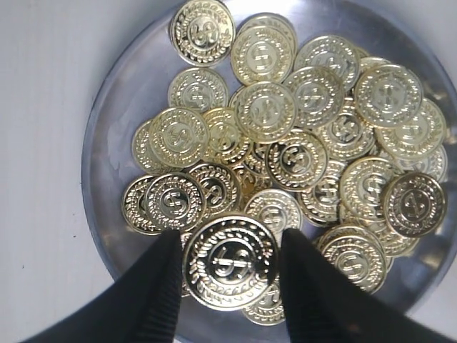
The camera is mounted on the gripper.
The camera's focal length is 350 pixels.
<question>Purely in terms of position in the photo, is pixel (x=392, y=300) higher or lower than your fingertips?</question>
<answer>lower</answer>
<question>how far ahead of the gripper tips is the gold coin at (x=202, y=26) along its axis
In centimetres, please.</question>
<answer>9.9 centimeters</answer>
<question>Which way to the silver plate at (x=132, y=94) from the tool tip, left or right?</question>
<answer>left</answer>
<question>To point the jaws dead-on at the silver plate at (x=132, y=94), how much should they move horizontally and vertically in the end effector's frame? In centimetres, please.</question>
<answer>5.3 centimeters left, 3.8 centimeters up</answer>
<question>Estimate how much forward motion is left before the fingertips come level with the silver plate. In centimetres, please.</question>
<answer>9.5 centimeters</answer>
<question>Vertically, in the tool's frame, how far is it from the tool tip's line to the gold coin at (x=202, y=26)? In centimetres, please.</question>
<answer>7.3 centimeters up</answer>
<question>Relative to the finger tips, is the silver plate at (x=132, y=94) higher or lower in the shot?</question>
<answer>higher</answer>
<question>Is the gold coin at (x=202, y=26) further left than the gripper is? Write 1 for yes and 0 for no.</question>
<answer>1</answer>
